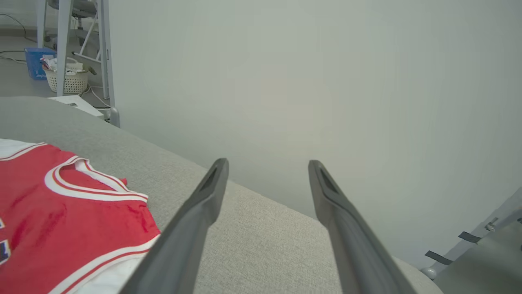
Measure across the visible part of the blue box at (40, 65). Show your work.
Actual size ≈ 20.8 cm
Edge pixels: (40, 48), (40, 79)
Size in the image = 79 - 48 = 31 px
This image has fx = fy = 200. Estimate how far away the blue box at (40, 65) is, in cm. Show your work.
Depth = focal length * actual size / size in the image = 200 * 20.8 / 31 = 134.2 cm
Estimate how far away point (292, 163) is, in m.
0.549
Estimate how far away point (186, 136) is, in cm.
67.4
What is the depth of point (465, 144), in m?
0.382
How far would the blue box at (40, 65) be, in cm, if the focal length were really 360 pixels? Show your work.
Depth = focal length * actual size / size in the image = 360 * 20.8 / 31 = 241.5 cm
